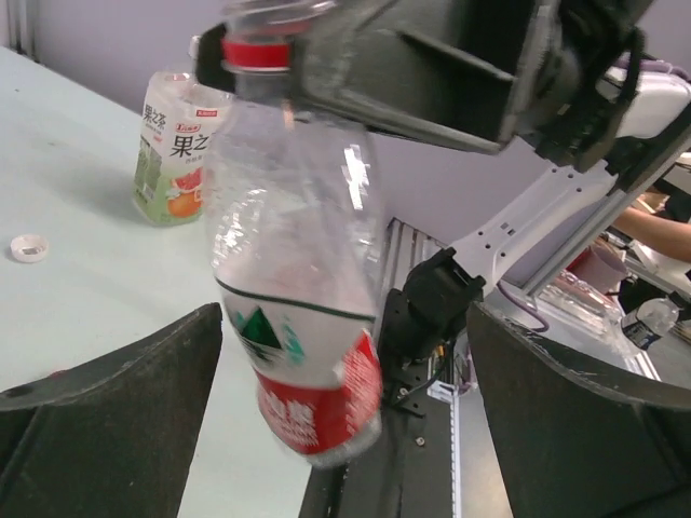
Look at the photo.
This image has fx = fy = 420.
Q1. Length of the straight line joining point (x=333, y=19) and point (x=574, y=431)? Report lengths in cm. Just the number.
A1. 10

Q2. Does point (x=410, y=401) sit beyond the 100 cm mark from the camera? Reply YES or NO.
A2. NO.

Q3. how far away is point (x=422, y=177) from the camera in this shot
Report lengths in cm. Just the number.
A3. 75

